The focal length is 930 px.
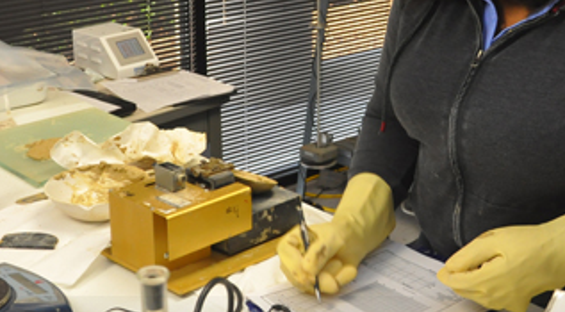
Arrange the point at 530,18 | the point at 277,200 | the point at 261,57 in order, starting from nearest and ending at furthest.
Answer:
the point at 530,18, the point at 277,200, the point at 261,57

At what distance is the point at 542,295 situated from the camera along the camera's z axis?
4.59 ft

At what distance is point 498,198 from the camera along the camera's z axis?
1342 mm

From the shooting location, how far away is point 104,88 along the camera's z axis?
259cm

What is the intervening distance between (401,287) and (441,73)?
1.05 ft

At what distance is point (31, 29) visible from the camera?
10.1 feet

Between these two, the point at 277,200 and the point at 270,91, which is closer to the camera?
the point at 277,200

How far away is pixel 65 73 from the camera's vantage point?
8.23 feet

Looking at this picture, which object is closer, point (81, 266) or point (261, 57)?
point (81, 266)

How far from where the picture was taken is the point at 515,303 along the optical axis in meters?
1.24

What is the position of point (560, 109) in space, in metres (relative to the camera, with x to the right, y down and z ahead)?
(0.38, -0.06, 1.25)

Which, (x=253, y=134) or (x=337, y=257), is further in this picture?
(x=253, y=134)

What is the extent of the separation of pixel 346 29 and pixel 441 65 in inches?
107

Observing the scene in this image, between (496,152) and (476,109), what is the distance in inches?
2.6

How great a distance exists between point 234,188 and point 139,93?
120 cm

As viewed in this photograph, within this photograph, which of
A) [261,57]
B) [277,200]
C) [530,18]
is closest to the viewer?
[530,18]

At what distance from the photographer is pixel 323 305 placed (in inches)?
51.8

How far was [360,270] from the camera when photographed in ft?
4.64

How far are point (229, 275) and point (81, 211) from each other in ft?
1.08

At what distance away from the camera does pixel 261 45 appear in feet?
12.2

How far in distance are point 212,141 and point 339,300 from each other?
1356 millimetres

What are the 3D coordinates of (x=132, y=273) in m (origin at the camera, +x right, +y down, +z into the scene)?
(-0.22, 0.18, 1.43)

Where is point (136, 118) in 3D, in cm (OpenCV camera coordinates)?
(-37, -10, 239)
